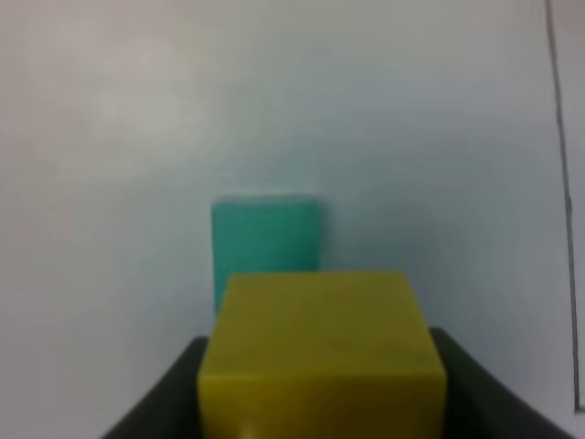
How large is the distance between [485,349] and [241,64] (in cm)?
16.5

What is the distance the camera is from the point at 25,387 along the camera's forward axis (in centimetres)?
24.0

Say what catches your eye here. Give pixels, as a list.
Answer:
- yellow cube [320,351]

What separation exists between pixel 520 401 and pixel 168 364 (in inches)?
6.69

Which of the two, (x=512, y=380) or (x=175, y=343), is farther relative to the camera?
(x=175, y=343)

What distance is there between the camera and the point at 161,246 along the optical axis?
237 millimetres

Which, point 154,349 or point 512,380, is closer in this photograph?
point 512,380

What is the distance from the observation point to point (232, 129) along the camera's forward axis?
232 millimetres

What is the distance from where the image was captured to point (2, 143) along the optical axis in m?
0.225

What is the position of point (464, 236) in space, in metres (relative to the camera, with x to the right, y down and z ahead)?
(0.075, 0.007, 0.246)

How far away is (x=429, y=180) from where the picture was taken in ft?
0.792

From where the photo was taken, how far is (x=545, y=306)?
0.253 meters

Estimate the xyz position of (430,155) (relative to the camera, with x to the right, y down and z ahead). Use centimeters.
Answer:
(5.9, -2.8, 24.0)

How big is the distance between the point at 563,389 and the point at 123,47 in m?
0.200

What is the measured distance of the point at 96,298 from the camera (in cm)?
23.7

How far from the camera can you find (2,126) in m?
0.224

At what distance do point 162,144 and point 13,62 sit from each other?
65 millimetres
